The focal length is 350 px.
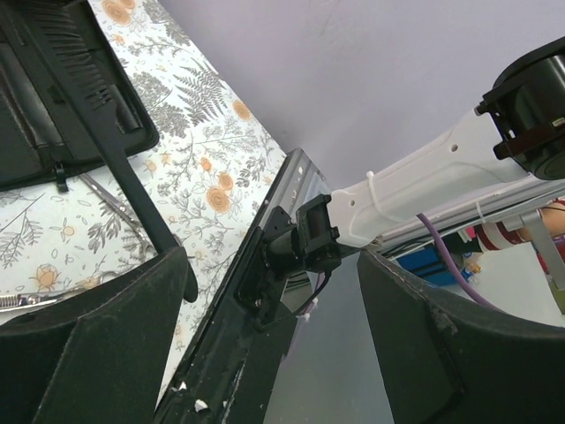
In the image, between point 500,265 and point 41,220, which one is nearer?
point 41,220

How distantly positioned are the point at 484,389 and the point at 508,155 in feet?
0.881

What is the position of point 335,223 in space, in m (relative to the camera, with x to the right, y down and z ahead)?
(0.070, 0.009, 0.408)

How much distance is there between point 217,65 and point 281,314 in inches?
18.22

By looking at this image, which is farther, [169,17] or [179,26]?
[179,26]

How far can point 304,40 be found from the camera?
0.582m

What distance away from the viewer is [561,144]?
0.249 meters

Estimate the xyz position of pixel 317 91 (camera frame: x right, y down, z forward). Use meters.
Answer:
(0.077, -0.227, 0.634)

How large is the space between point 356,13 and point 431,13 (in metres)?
0.111

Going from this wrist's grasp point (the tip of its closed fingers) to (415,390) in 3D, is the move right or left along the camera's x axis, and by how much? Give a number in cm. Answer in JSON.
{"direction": "right", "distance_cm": 3.8}

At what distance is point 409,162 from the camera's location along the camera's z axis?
1.109ft

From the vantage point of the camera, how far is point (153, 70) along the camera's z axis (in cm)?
49.7

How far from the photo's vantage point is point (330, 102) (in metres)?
0.643

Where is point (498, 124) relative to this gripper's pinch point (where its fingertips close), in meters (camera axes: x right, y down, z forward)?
(0.187, -0.094, 0.136)

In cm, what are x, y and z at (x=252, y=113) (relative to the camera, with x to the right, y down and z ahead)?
(-4.5, -20.3, 69.1)

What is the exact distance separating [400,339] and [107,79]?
1.307 feet

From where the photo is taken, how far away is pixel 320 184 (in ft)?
2.430

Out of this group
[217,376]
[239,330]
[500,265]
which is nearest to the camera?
[217,376]

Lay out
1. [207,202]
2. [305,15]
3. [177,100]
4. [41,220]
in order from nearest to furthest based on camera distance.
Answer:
[41,220], [207,202], [177,100], [305,15]

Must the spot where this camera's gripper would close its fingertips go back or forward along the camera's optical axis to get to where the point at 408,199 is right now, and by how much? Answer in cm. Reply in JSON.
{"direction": "forward", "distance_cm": 18.9}

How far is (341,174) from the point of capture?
743mm

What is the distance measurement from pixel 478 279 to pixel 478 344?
9.629 ft

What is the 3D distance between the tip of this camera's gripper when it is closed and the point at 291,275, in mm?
369

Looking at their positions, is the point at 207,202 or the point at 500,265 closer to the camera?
the point at 207,202

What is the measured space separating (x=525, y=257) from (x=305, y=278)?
263.5 cm

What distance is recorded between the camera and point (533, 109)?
0.263 metres

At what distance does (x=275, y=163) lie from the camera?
64.3 centimetres
